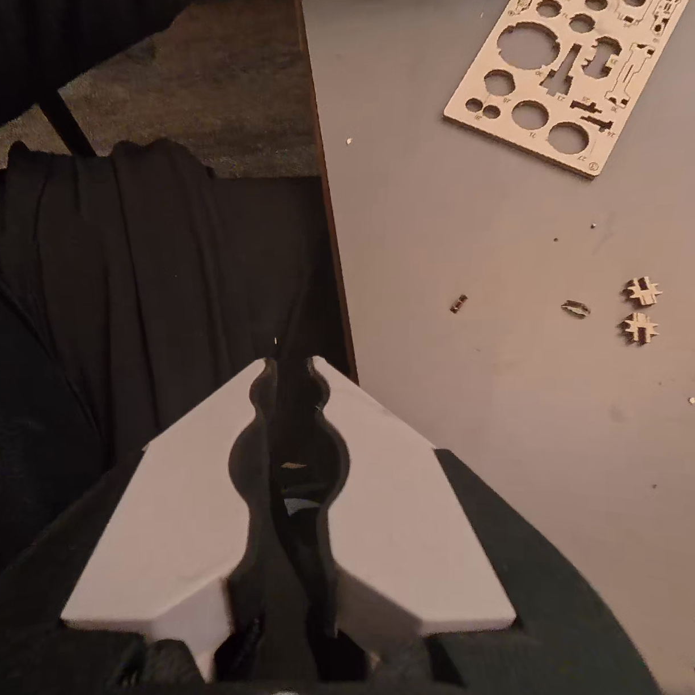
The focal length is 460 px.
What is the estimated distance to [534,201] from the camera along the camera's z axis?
273 mm

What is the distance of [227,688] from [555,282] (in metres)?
0.250

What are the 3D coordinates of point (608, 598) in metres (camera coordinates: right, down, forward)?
(0.112, 0.111, 0.203)

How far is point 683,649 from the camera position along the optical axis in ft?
0.647

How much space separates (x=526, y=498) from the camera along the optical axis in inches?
8.50

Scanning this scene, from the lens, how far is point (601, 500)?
0.715ft

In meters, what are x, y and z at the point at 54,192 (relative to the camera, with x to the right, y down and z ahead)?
(-0.182, -0.094, 0.273)

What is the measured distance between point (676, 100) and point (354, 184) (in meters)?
0.185

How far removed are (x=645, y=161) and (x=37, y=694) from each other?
33.7 cm

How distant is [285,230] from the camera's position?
285 millimetres

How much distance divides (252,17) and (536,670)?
60.14 inches

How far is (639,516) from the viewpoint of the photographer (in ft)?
0.710

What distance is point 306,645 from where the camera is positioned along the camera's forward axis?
0.621ft

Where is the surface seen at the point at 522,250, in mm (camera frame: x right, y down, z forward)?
(88, -48, 262)

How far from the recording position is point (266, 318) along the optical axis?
0.257 m

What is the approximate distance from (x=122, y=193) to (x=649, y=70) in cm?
31.0

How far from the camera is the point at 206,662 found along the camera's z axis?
73mm
